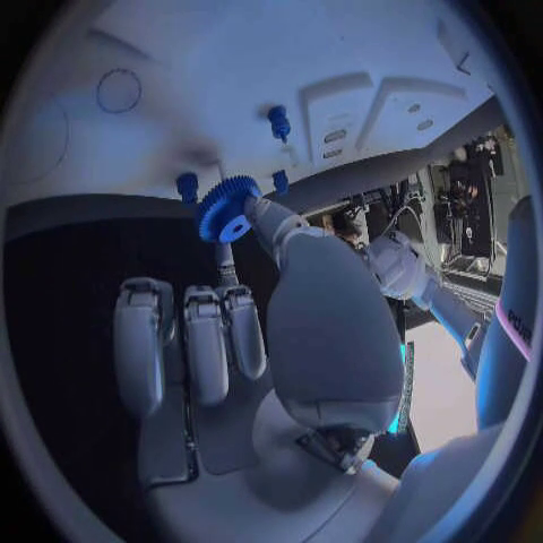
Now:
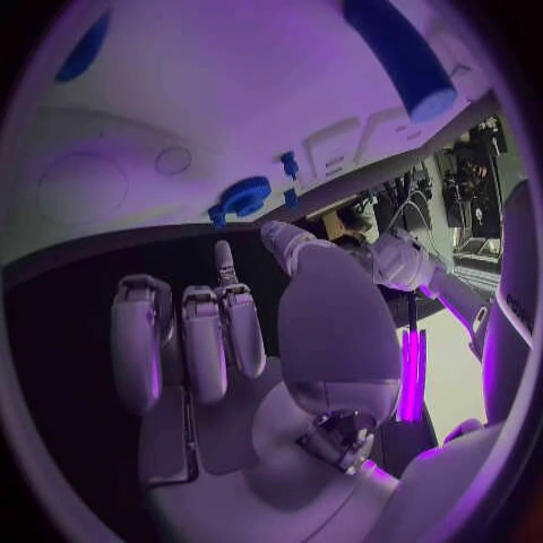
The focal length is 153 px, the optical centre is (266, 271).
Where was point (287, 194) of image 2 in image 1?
[277, 177]
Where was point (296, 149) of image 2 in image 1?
[290, 104]
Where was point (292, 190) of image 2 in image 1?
[282, 173]
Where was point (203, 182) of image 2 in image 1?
[163, 134]
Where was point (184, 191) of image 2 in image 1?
[140, 145]
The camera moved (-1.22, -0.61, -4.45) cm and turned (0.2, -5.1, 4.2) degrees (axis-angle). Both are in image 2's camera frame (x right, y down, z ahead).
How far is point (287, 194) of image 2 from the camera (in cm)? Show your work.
In image 1: (277, 177)
Lens distortion: too large to triangulate
Depth by eye ≈ 23.7 cm
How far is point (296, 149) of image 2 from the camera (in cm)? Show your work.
In image 1: (290, 104)
Lens distortion: too large to triangulate
Depth by eye ≈ 12.8 cm
